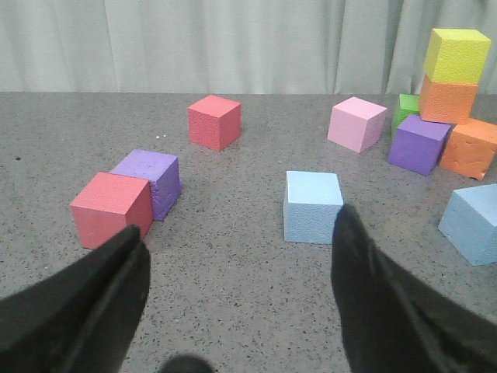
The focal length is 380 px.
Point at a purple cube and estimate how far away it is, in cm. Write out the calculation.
Position in the image: (158, 167)
Edge pixels: (131, 152), (176, 199)
Apparent span = √((176 − 131)² + (199 − 152)²) = 65 px
Real span ≈ 8.1 cm
Distance from the camera = focal length × real span / apparent span = 380 × 8.1 / 65 = 47.4 cm
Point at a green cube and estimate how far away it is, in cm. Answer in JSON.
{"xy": [408, 105], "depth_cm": 61.8}
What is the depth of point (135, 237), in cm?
10.0
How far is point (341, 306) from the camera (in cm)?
10.7
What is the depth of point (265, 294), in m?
0.38
